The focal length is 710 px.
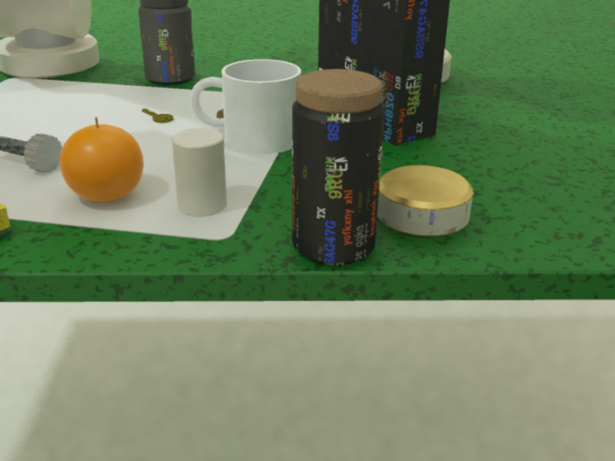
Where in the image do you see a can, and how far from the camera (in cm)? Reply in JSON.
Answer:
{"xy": [424, 201], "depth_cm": 60.3}

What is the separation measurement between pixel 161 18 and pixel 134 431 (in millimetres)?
960

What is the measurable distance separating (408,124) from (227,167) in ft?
0.695

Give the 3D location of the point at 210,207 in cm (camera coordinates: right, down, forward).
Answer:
(-8.8, -2.1, 64.5)

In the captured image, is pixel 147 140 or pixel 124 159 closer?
pixel 124 159

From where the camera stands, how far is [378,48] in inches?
30.76

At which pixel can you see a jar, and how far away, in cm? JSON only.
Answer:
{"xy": [336, 164], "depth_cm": 52.9}

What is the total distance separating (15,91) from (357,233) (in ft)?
1.997

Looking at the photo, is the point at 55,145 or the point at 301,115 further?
the point at 55,145

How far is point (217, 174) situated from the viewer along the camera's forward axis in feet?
2.083

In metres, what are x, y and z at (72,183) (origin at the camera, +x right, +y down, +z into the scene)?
(-0.212, -0.043, 0.640)

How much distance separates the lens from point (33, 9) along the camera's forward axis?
969 mm

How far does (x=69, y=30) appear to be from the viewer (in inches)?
39.26

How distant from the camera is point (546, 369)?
1.744 m

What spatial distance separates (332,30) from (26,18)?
441 millimetres

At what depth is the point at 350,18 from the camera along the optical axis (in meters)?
0.809

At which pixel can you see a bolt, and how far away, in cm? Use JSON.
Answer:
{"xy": [35, 150], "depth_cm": 70.3}

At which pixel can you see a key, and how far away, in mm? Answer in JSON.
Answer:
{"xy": [158, 116], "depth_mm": 865}

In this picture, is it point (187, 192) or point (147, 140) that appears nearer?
point (187, 192)

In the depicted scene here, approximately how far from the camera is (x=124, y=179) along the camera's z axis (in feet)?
2.109

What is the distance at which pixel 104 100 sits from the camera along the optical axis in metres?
0.925
